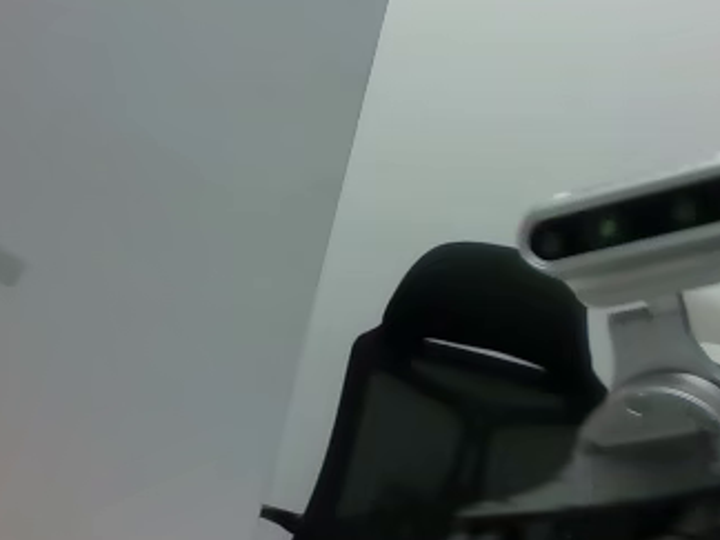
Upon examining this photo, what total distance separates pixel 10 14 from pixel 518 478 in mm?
1689

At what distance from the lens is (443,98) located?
2554mm

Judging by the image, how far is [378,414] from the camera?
8.131ft

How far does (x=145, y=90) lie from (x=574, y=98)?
177.9 cm

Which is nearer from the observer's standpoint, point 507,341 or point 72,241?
point 72,241

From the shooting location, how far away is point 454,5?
100.58 inches

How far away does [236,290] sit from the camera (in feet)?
2.83

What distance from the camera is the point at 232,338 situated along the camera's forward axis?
0.86 metres

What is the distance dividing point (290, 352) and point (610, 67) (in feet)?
5.93

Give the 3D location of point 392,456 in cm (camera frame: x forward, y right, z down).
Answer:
(245.2, 5.6, 33.4)

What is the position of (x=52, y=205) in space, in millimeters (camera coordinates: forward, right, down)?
(859, -198, -41)

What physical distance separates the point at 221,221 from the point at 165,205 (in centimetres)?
3.7

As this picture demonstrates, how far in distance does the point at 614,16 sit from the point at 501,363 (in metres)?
0.68

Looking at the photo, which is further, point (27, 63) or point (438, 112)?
point (438, 112)

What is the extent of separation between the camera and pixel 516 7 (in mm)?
2555

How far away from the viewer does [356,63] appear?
0.87 m

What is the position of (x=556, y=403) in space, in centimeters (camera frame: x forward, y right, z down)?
(240.8, 33.7, 23.0)

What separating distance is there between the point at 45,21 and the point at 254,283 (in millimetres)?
219

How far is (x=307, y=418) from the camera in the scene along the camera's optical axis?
2.55 m

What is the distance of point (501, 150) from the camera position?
2.55m

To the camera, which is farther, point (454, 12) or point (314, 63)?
point (454, 12)
